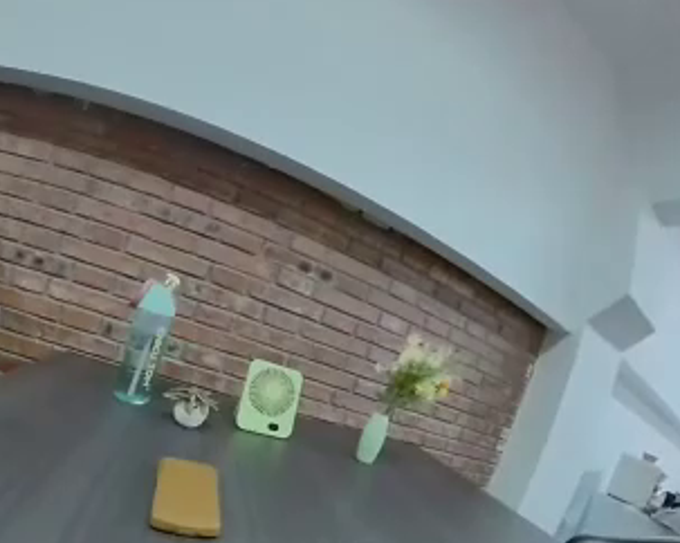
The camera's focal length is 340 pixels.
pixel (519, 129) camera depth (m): 1.279
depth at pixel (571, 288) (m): 1.311
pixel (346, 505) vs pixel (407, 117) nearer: pixel (346, 505)
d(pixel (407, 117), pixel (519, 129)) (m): 0.524
